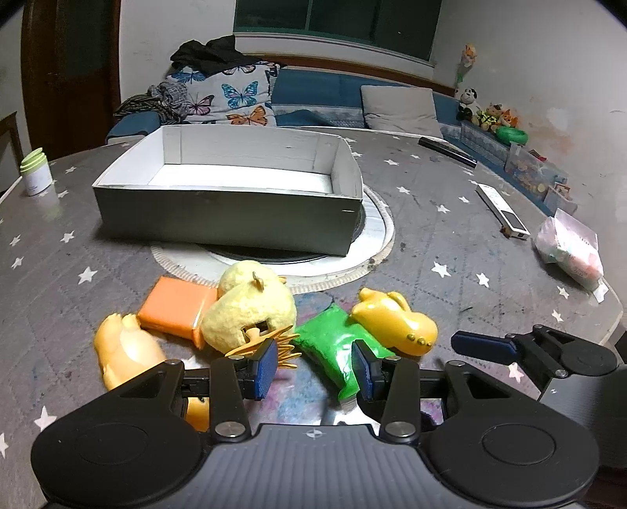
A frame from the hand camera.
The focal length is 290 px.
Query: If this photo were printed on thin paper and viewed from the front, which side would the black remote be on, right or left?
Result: right
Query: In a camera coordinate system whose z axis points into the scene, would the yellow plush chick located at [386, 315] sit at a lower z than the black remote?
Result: yes
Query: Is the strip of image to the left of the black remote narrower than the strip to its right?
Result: no
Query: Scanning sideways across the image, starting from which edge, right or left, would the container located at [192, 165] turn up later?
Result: right
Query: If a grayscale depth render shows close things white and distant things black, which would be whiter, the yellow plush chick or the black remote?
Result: the yellow plush chick
